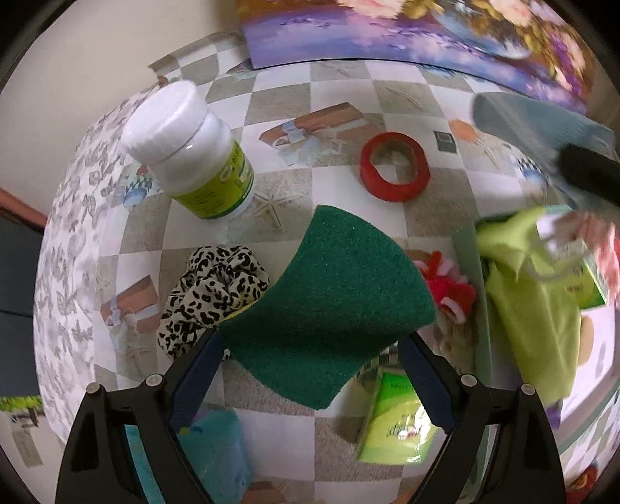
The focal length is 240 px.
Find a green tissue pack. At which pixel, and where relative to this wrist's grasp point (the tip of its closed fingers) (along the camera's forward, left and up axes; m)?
(395, 423), offset (-0.022, -0.050, -0.055)

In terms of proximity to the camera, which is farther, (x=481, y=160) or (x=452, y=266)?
(x=481, y=160)

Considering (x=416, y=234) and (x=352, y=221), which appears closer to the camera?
(x=352, y=221)

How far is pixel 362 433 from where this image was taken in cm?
11.5

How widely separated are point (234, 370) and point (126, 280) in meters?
0.14

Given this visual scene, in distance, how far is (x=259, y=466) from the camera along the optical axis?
131mm

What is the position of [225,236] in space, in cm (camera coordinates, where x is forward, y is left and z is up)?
(17.3, 6.4, 2.3)

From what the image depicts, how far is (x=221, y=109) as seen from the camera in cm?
21.1

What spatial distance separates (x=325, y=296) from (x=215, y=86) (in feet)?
1.01

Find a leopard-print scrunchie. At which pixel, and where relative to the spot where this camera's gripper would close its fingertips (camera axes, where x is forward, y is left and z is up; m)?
[213, 295], offset (-0.001, 0.055, 0.018)

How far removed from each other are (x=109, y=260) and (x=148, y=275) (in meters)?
0.07

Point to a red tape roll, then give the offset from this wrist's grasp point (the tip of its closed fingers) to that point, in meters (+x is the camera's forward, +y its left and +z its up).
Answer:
(393,167), offset (0.036, -0.067, 0.112)

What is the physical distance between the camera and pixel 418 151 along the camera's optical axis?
5.93 inches

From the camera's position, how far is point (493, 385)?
0.12 m

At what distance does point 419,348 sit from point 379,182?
112 millimetres

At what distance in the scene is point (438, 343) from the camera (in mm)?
136

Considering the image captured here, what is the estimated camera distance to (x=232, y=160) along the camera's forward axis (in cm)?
12.8

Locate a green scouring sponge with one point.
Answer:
(326, 306)

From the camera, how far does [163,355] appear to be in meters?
0.16

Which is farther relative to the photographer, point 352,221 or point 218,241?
point 218,241

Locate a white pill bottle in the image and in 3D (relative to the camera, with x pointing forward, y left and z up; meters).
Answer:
[194,155], at (0.104, 0.060, 0.058)

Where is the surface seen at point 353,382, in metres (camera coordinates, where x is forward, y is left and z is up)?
(0.139, -0.029, -0.075)
